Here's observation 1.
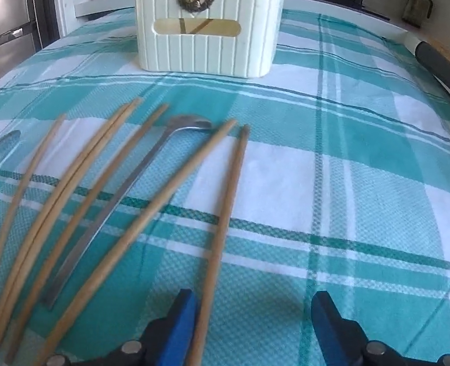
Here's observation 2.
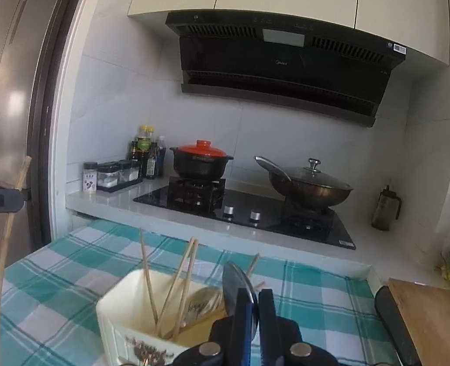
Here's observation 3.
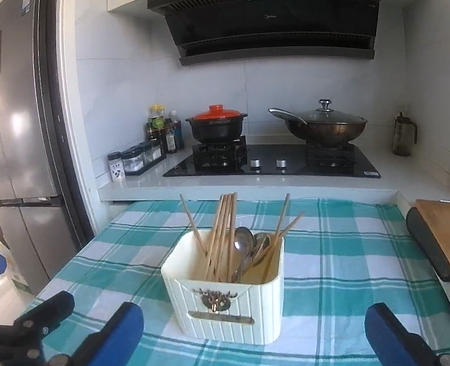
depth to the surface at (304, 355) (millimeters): 311
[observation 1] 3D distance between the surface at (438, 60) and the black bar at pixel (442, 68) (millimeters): 32
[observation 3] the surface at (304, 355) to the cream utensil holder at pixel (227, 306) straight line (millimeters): 137
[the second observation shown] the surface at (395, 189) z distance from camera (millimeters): 1049
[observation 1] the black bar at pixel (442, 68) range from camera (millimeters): 350
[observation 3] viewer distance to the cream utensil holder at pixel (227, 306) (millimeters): 321
